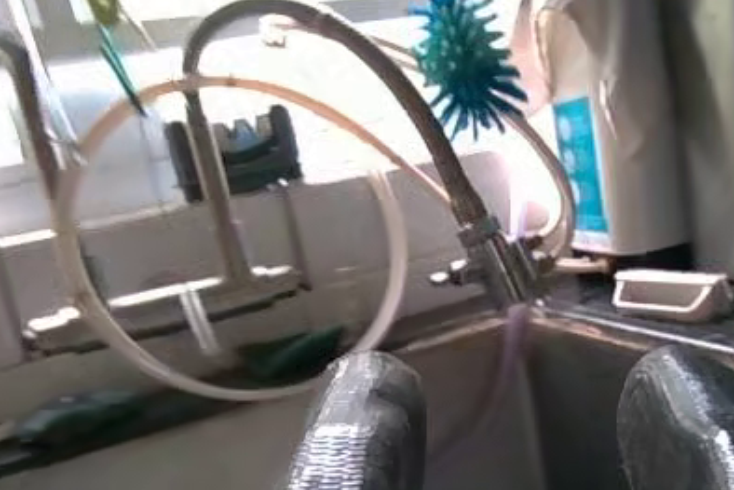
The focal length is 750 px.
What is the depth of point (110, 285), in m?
0.52
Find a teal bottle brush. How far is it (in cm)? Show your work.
Position in the image: (461, 54)
Opposite edges: (423, 24), (490, 0)
Span in the image = √((490 - 423)² + (24 - 0)²) = 71 px
Real span ≈ 4.5 cm
Distance = focal length · real span / span in the image = 750 · 4.5 / 71 = 47.5 cm
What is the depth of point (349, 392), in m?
0.08
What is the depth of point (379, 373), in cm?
8.8
